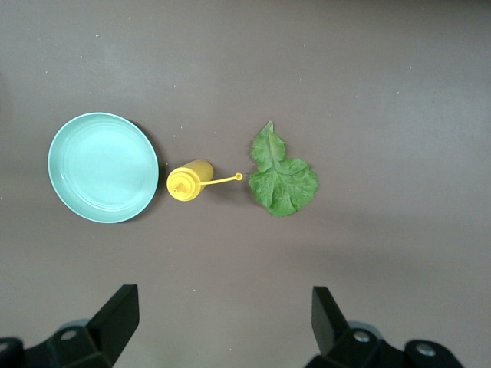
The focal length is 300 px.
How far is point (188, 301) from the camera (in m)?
0.594
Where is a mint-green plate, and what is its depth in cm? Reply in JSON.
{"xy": [103, 165], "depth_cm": 54.2}
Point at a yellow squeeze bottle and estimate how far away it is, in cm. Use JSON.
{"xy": [186, 180], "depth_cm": 39.5}
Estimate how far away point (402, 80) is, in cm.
50.9
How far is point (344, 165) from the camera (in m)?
0.537
